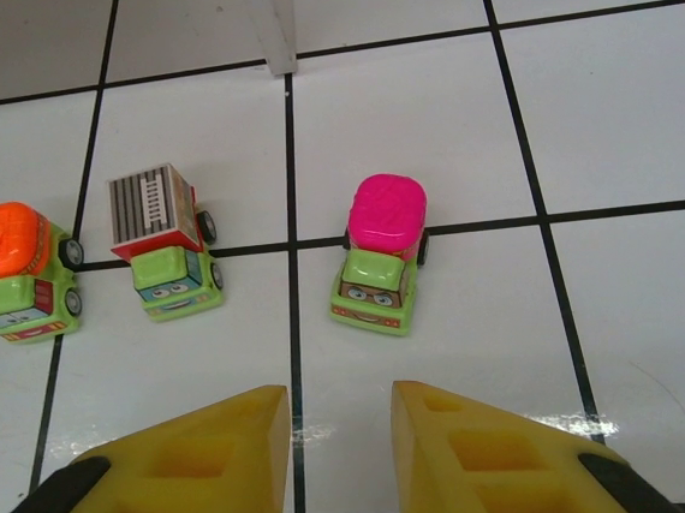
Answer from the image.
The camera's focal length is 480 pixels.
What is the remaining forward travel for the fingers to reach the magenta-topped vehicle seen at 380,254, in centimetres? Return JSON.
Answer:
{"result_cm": 7.0}
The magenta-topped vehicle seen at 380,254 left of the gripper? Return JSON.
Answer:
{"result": false}
